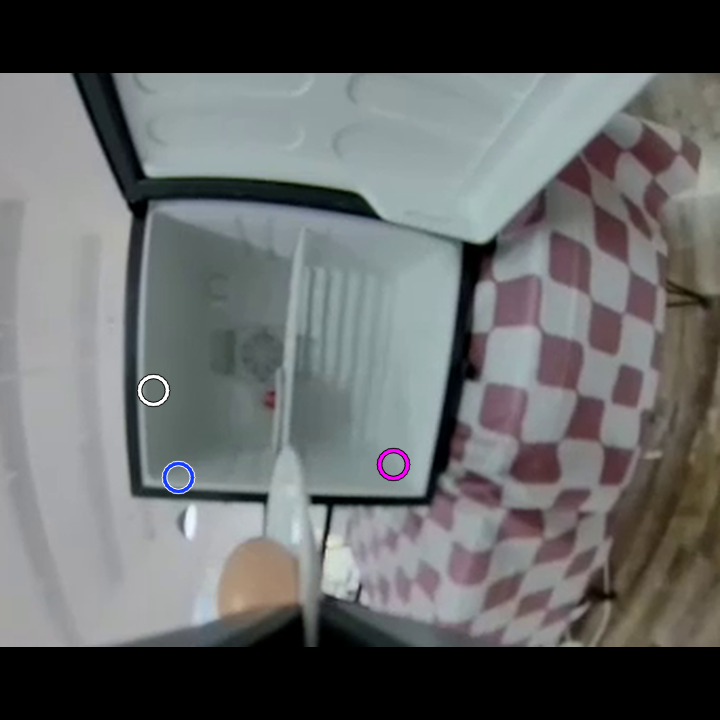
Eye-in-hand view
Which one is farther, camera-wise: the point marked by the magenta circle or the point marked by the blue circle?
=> point marked by the magenta circle
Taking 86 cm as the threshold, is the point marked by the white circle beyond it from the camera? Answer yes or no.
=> no
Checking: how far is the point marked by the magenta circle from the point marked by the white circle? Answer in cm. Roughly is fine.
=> 41
